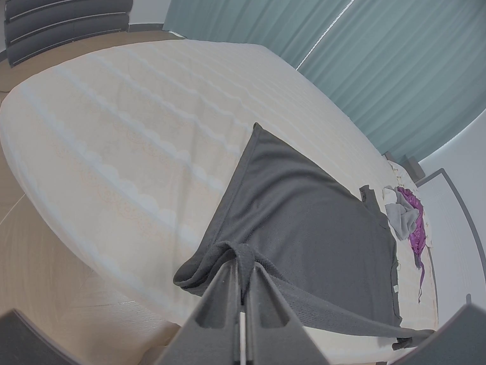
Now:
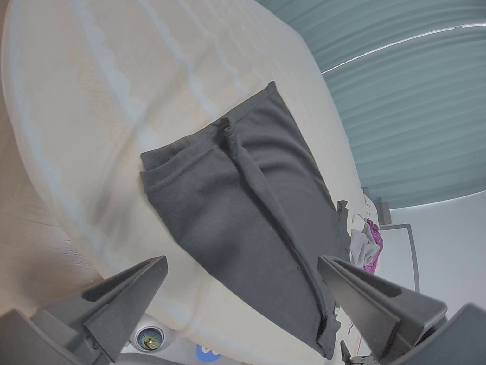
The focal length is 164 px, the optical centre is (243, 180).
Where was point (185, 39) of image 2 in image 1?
[173, 134]
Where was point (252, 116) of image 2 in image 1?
[250, 168]
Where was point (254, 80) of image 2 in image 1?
[240, 132]
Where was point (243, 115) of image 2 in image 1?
[243, 173]
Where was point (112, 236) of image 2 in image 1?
[190, 304]
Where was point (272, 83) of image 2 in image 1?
[256, 125]
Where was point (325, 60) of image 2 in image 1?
[294, 54]
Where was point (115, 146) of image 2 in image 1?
[169, 249]
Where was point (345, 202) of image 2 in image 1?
[367, 186]
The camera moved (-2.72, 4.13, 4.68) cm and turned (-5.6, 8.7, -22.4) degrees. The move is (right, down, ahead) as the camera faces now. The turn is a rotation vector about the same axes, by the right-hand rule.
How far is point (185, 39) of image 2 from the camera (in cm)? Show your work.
Same point in image 1: (173, 134)
Lens distortion: too large to triangulate
Estimated depth ≈ 15.3 cm
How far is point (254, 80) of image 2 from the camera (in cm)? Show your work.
Same point in image 1: (240, 132)
Lens distortion: too large to triangulate
Estimated depth ≈ 24.5 cm
